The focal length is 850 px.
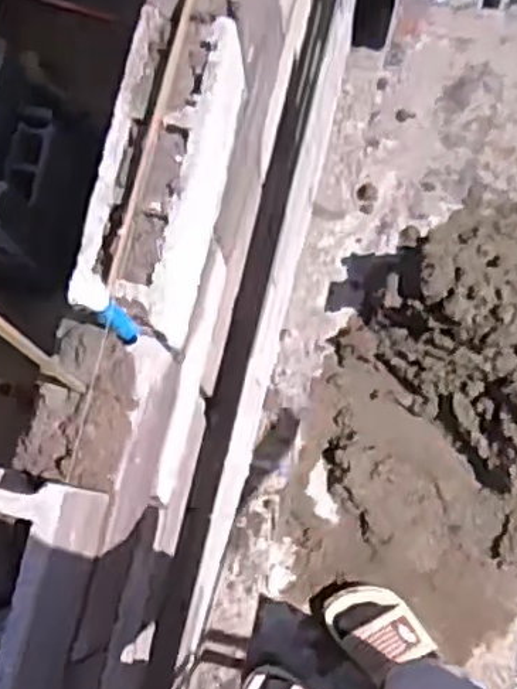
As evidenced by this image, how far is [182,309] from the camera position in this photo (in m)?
1.131

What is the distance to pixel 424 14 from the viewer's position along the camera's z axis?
1415mm

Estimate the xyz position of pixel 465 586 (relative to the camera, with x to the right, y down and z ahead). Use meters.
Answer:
(0.306, 0.359, 1.251)

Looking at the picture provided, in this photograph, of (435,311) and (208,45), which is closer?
(208,45)

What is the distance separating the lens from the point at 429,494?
1.268 m

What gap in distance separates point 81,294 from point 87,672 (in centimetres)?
48.5

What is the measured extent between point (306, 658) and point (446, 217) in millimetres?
711

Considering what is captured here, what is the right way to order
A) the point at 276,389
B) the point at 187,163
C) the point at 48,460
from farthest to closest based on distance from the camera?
1. the point at 276,389
2. the point at 187,163
3. the point at 48,460

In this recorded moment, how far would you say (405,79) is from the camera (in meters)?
1.388

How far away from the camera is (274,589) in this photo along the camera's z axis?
1.277 metres

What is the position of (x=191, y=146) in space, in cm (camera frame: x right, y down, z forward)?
(-8.3, -24.2, 106.9)

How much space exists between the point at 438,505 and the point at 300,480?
0.207 m

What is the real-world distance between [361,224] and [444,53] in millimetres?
285

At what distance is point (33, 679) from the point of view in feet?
2.617

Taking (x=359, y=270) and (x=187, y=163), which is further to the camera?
(x=359, y=270)

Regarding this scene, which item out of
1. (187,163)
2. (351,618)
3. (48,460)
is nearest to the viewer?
(48,460)

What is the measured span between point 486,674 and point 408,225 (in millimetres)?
684

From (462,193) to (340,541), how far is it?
568 mm

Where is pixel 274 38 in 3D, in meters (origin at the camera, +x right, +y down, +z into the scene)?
(0.022, -0.475, 1.387)

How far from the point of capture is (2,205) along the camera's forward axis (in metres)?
2.242

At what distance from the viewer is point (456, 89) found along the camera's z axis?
1.384 meters

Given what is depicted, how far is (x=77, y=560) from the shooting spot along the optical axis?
0.871 metres

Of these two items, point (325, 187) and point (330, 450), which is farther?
point (325, 187)
